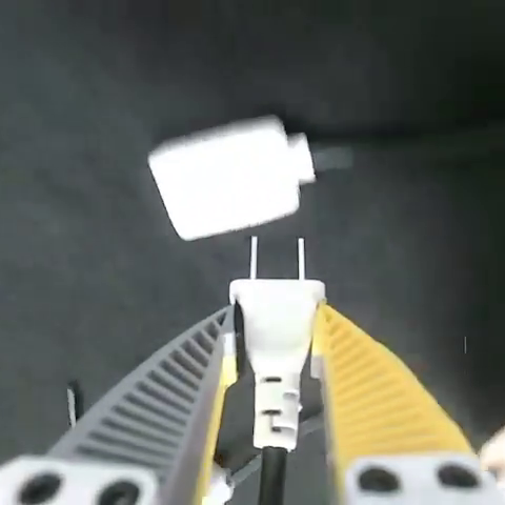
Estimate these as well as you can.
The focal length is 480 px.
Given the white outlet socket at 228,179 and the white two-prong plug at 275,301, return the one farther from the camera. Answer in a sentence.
Between the white outlet socket at 228,179 and the white two-prong plug at 275,301, the greater distance from the camera belongs to the white outlet socket.
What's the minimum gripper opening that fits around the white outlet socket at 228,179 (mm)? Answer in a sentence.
The width across the white outlet socket at 228,179 works out to 41 millimetres.
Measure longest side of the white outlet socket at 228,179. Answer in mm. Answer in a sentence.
The span of the white outlet socket at 228,179 along its longest direction is 60 millimetres.
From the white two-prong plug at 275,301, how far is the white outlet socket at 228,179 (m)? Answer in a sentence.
From the white two-prong plug at 275,301 to the white outlet socket at 228,179 it is 0.068 metres.
